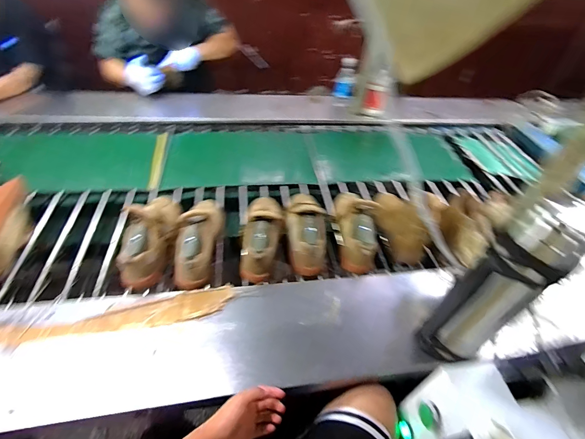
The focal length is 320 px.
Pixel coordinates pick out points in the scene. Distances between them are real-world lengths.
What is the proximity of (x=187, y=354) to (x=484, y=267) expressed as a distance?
586 mm

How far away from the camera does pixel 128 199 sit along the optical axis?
100.6 centimetres

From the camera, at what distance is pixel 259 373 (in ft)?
2.141

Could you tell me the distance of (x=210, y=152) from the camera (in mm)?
1286

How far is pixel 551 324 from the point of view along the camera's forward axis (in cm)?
73.0

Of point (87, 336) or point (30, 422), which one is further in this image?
point (87, 336)

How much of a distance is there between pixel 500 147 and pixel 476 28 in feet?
4.428

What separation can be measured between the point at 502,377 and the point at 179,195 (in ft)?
3.114

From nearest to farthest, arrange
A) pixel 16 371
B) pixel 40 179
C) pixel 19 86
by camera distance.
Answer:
pixel 16 371 → pixel 40 179 → pixel 19 86

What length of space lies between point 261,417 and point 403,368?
30.1 cm

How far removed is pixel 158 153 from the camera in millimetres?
1204

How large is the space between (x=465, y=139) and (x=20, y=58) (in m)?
2.141

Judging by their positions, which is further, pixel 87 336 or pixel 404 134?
pixel 404 134

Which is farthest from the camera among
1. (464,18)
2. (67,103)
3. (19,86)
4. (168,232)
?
(67,103)

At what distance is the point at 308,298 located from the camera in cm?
76.4

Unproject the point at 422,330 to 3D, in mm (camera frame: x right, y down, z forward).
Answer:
(282, 240, 681)

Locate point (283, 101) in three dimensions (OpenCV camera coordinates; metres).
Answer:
(-0.045, -0.582, 1.560)

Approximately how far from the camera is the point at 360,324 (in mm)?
702

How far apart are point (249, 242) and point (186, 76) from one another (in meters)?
1.065

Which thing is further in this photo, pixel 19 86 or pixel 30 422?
pixel 19 86

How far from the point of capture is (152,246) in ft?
2.559

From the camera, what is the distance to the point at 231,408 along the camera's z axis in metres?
0.510

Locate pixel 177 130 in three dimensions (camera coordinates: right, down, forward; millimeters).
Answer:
(-469, -362, 1290)
